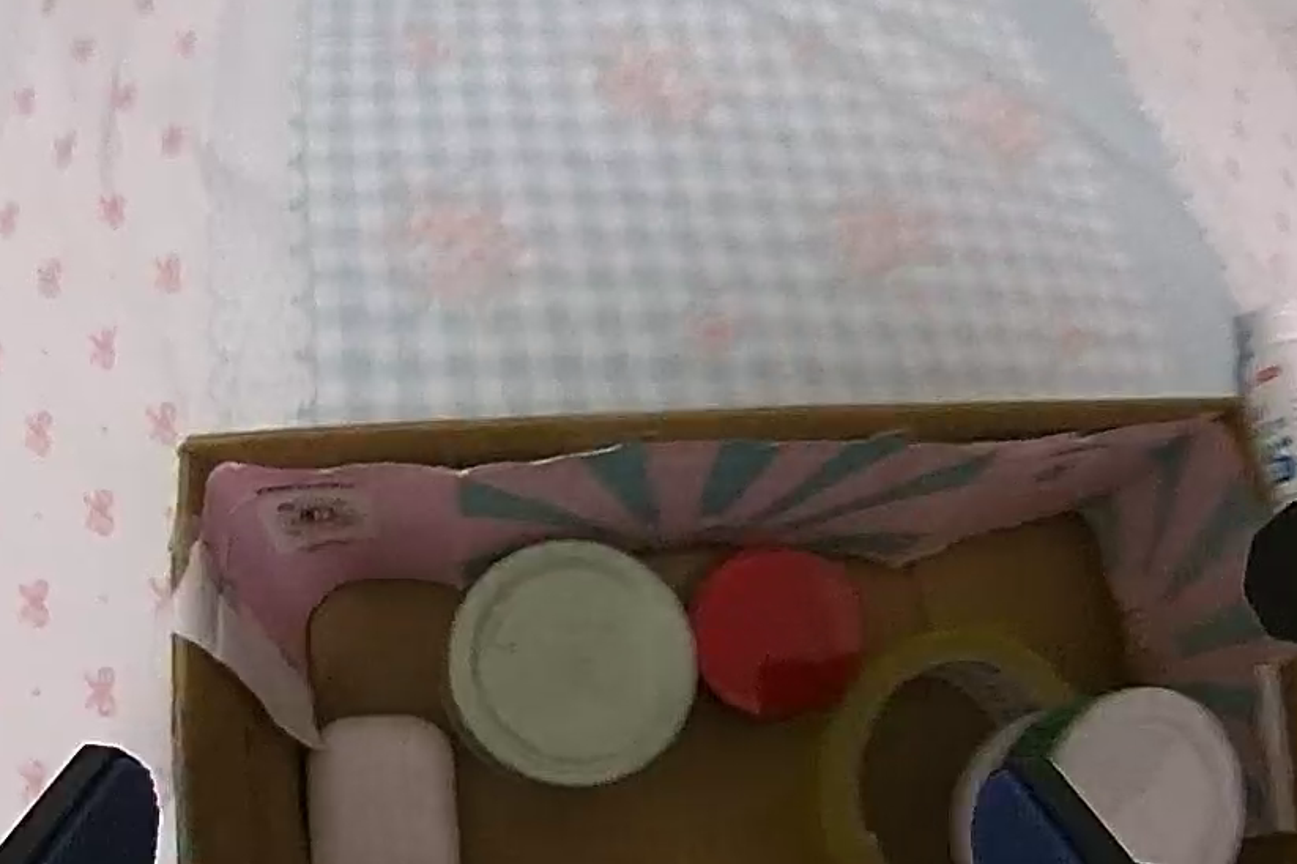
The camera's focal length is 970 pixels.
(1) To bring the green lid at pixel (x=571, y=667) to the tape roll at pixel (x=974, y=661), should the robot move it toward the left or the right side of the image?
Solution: Right.
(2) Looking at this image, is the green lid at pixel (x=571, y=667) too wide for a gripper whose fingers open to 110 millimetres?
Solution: Nope.
